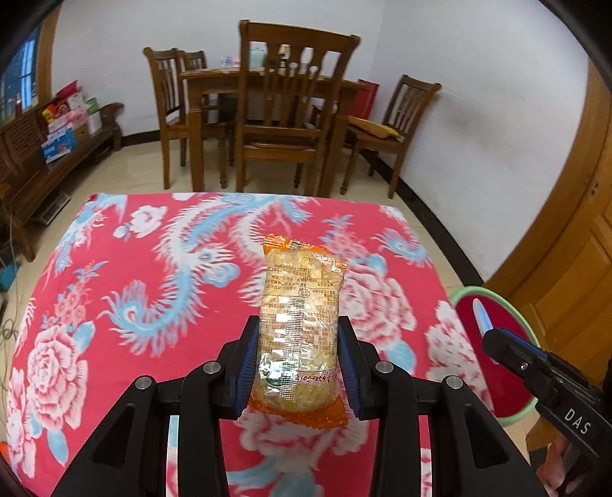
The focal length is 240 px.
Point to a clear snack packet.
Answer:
(300, 325)

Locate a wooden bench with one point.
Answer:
(70, 164)

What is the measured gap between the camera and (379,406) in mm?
63

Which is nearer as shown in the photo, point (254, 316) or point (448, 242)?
point (254, 316)

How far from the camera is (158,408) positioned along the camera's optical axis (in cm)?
5.8

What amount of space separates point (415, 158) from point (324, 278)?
1706mm

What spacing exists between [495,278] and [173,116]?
7.028 ft

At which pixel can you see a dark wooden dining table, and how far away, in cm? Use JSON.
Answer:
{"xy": [220, 83], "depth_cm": 75.2}

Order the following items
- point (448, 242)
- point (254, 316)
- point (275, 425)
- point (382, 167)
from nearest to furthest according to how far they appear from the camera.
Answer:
point (254, 316) → point (275, 425) → point (448, 242) → point (382, 167)

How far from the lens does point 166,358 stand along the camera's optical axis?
6.68 inches

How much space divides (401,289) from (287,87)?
0.815 m

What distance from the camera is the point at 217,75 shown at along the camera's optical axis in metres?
0.702

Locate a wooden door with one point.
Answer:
(574, 268)

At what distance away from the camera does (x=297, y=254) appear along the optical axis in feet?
0.440

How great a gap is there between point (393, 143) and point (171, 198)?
1413mm

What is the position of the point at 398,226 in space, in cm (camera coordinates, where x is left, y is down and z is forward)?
(-16.4, -5.9, 37.0)

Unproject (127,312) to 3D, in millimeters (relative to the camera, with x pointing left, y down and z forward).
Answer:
(176, 51, 188)

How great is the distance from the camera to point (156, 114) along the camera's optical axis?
170.7 centimetres

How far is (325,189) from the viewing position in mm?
1316

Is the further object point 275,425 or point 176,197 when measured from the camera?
point 176,197

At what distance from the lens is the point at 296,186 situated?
1.485 meters
